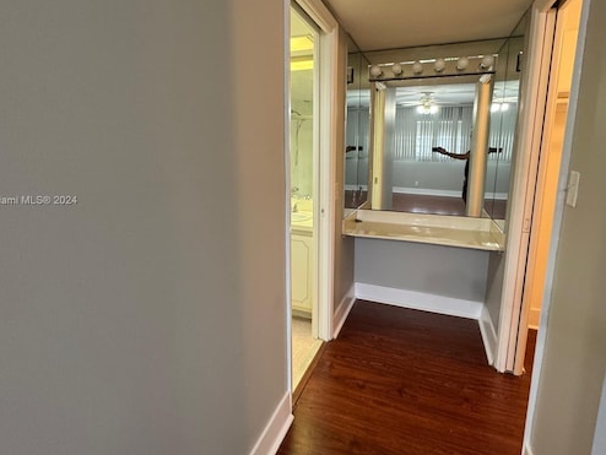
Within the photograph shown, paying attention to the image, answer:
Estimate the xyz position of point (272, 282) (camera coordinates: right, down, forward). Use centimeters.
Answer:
(-14, 25, 154)

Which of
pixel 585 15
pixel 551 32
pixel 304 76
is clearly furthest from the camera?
pixel 304 76

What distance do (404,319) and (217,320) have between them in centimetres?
205

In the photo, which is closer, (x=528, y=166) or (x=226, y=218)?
(x=226, y=218)

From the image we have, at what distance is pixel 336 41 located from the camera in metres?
1.99

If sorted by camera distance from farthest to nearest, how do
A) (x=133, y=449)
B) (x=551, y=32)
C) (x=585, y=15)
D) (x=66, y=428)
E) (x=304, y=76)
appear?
(x=304, y=76) > (x=551, y=32) > (x=585, y=15) > (x=133, y=449) > (x=66, y=428)

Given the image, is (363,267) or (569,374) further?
(363,267)

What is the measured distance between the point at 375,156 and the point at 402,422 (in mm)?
2077

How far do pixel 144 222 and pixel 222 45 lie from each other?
63 cm

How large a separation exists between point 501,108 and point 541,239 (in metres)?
1.05

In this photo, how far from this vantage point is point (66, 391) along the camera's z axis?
696mm

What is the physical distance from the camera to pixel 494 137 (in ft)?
8.13

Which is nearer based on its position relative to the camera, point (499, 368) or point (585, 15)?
point (585, 15)

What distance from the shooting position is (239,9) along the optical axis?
1.07 m

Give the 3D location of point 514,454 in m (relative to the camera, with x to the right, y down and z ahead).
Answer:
(1.03, 1.09, 1.60)

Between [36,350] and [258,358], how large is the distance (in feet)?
3.13

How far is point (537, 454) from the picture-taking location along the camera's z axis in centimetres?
138

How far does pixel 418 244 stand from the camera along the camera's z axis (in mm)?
2828

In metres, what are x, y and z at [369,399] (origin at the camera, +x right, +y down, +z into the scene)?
(0.40, 1.00, 1.95)

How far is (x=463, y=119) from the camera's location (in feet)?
8.57

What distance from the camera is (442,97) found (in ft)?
8.58

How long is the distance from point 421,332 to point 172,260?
225cm

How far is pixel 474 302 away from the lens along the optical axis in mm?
2759
